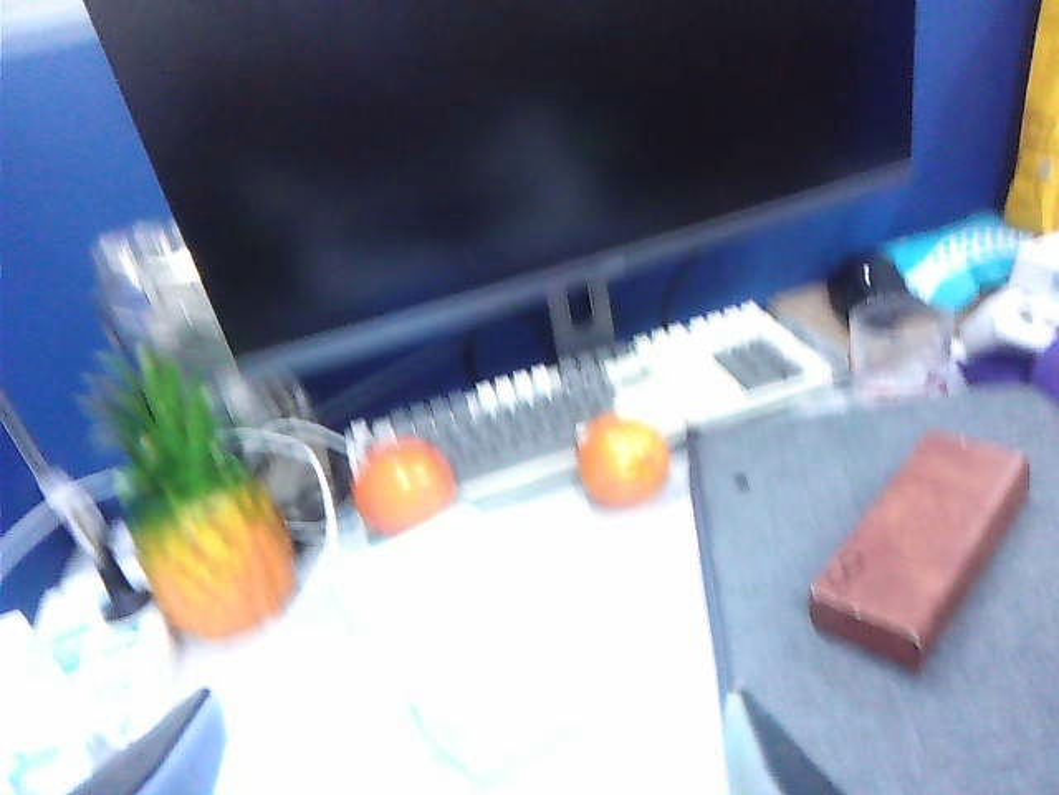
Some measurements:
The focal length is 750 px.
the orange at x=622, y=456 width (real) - 7.2 cm
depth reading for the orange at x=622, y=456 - 57.9 cm
